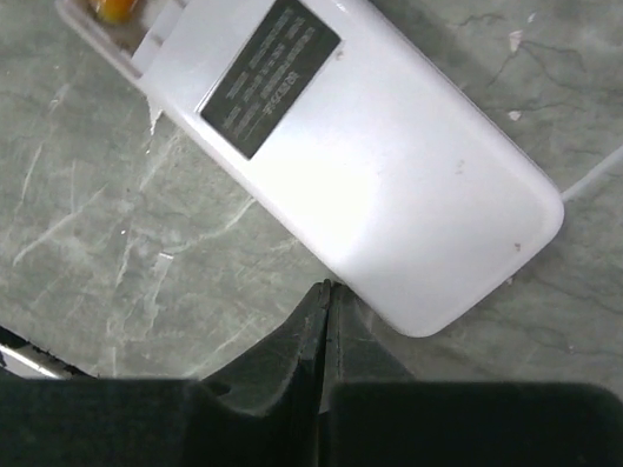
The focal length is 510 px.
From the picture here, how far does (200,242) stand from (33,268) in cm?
7.0

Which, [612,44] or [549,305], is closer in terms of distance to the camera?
[612,44]

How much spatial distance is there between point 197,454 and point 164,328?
15.1 centimetres

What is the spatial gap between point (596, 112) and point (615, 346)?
63mm

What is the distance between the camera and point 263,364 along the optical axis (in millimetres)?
87

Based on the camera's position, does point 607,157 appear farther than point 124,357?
No

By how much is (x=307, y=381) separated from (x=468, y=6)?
9.3 cm

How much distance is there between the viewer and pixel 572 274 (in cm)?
12.9

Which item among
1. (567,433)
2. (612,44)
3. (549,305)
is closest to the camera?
(567,433)

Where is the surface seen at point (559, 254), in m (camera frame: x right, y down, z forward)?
(0.065, 0.006, 0.129)

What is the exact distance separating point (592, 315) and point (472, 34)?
3.14 inches

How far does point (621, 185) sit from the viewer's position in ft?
0.390

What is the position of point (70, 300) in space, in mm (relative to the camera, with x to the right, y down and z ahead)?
(-86, 24, 189)

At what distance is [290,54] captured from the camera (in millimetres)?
122

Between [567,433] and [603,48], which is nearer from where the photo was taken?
[567,433]

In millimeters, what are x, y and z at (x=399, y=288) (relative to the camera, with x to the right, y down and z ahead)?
(24, 15, 136)

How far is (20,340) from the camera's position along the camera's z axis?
0.206 m

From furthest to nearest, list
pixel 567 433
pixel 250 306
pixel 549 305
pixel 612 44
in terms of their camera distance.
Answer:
pixel 250 306
pixel 549 305
pixel 612 44
pixel 567 433

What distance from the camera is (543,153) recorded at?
12.2cm

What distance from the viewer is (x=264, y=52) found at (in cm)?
12.4

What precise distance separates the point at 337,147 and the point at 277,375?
0.210 ft

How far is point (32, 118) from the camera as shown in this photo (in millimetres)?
168

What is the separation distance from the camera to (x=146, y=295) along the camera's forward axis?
0.581 ft
